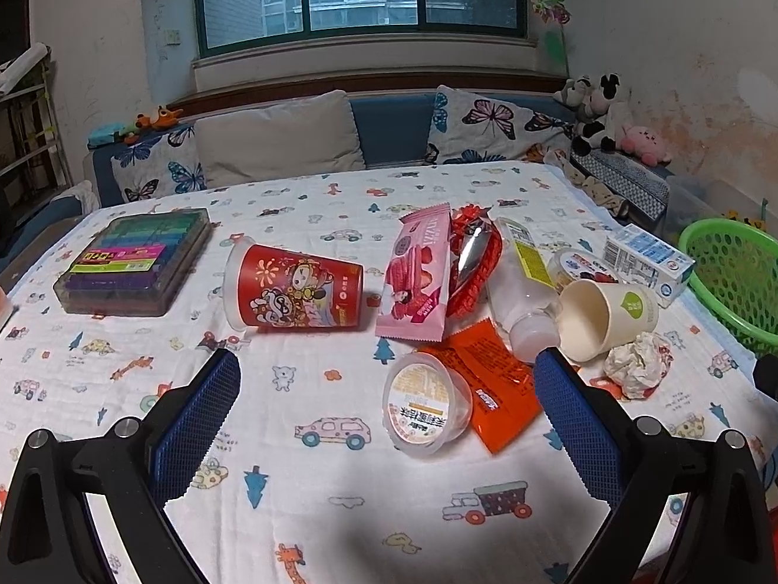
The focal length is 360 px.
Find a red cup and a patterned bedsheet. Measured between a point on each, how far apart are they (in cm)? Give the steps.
Red cup: at (271, 285), depth ≈ 29.5 cm
Patterned bedsheet: at (376, 522), depth ≈ 17.7 cm
Offset across the image ≈ 16.4 cm
Depth offset = 29.5 - 17.7 = 11.8 cm
Total distance = √(offset across the image² + depth offset²) = √(16.4² + 11.8²) = 20.2 cm
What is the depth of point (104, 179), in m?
1.243
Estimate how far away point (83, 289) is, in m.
0.335
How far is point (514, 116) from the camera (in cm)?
127.4
